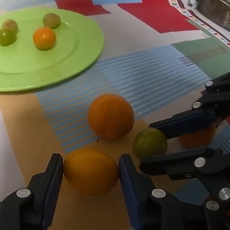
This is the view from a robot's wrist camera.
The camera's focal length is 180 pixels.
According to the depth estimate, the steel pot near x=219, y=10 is 431 millimeters from the camera.
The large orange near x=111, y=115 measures 38 millimeters across.
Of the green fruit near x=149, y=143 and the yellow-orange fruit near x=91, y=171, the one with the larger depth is the green fruit.
